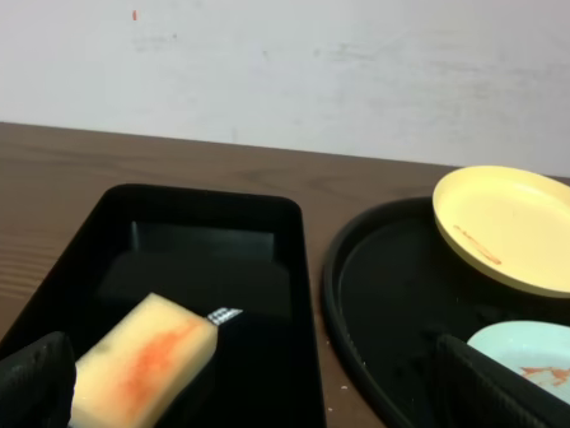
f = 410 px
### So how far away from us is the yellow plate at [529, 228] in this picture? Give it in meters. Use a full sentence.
The yellow plate at [529, 228] lies at roughly 0.446 m from the camera.

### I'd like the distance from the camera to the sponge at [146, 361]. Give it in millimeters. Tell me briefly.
The sponge at [146, 361] is at a depth of 241 mm.

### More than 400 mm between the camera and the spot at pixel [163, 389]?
No

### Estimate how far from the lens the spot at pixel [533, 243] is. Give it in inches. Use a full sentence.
Seen from the camera, the spot at pixel [533, 243] lies at a depth of 17.0 in.

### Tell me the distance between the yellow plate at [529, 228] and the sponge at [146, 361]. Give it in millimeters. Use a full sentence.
In the real scene, the yellow plate at [529, 228] and the sponge at [146, 361] are separated by 399 mm, point to point.

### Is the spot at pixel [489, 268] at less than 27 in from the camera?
Yes

